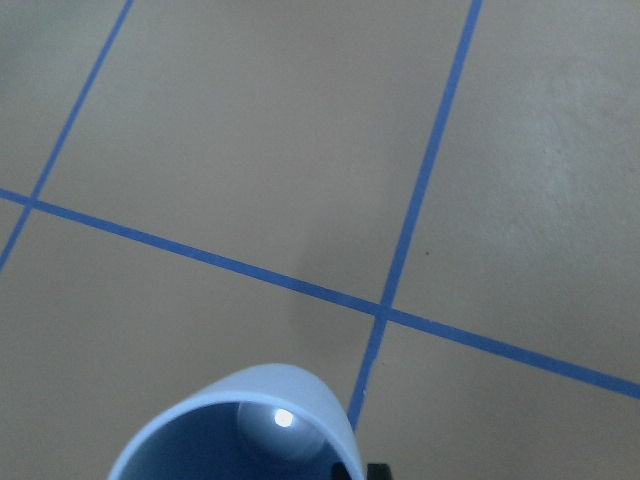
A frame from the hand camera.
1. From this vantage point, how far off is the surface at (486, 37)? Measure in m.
The depth is 0.429 meters.
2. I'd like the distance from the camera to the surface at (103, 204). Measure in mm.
466 millimeters, roughly.
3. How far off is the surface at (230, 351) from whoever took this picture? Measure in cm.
It's roughly 39.2 centimeters from the lens.
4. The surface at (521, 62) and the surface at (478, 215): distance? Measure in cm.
15.2 centimeters
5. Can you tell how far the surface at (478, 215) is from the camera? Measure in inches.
Around 15.0 inches.
